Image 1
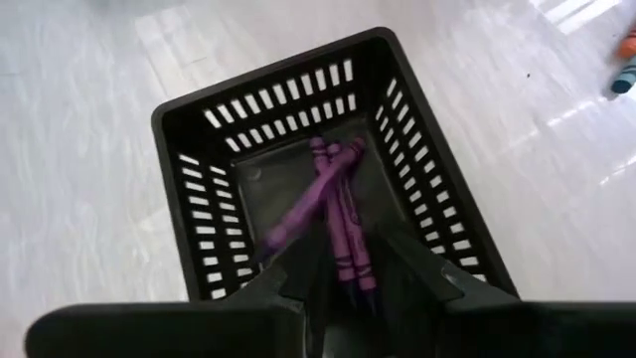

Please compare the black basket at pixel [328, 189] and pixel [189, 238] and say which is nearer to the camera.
Pixel [189, 238].
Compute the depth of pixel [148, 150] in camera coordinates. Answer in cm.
19.6 centimetres.
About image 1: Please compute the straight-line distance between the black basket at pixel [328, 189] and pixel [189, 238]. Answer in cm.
7.4 centimetres.
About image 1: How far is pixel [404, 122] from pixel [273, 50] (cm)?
10.9 centimetres.
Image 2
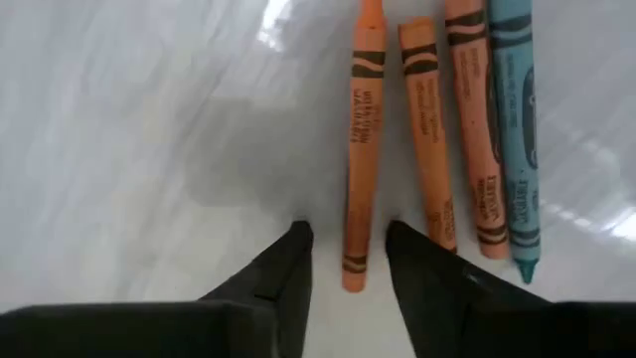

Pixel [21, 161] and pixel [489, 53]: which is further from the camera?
Pixel [21, 161].
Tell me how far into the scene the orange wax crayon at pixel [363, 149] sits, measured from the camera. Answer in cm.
8.2 centimetres.
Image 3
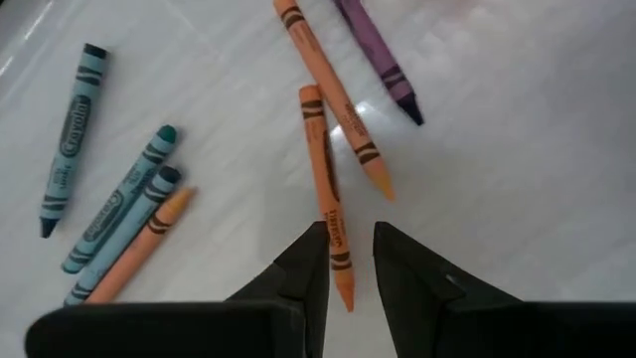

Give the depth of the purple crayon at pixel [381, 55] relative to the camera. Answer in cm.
12.1 centimetres.
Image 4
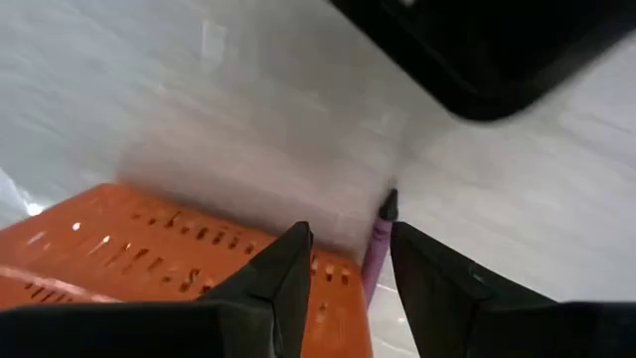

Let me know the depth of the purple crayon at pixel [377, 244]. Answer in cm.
13.5 centimetres.
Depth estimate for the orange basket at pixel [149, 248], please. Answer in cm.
13.2 centimetres.
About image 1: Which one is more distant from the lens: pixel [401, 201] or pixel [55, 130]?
Pixel [55, 130].
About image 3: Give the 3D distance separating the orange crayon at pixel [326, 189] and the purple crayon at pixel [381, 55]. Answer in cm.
5.4 centimetres.
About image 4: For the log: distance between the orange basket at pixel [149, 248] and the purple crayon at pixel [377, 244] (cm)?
9.4 centimetres.
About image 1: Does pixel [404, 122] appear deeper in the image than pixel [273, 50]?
No.
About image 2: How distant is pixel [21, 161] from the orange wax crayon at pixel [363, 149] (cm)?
9.9 centimetres.
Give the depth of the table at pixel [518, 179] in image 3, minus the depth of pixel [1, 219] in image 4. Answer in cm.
-13.1 centimetres.
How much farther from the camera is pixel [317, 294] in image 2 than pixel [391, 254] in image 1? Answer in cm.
2.4 centimetres.
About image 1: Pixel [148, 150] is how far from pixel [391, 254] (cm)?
17.2 centimetres.
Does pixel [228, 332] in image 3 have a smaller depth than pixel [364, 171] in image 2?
Yes.
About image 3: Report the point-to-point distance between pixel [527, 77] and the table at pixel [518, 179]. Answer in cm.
3.8 centimetres.
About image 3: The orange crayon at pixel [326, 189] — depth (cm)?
12.3 centimetres.
